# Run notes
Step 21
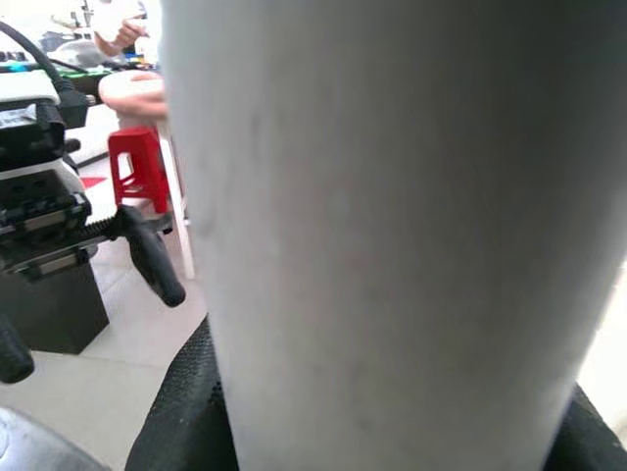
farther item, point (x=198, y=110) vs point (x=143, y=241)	Point (x=143, y=241)
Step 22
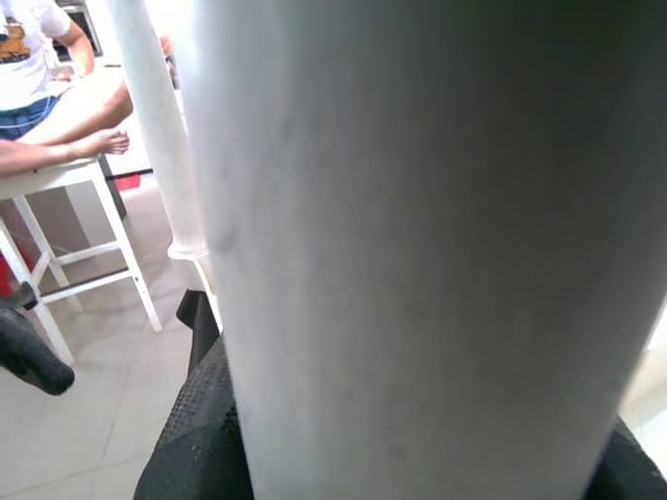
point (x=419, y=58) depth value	41 millimeters
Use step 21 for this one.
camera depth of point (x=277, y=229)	50 millimeters
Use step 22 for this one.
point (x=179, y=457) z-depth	61 millimeters
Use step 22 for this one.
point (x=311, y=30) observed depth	42 millimeters
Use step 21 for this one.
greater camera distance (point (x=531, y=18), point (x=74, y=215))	Point (x=74, y=215)
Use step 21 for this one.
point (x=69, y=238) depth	252 millimeters
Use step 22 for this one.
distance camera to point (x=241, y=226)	54 millimeters
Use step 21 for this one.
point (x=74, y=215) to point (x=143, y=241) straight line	50 millimeters
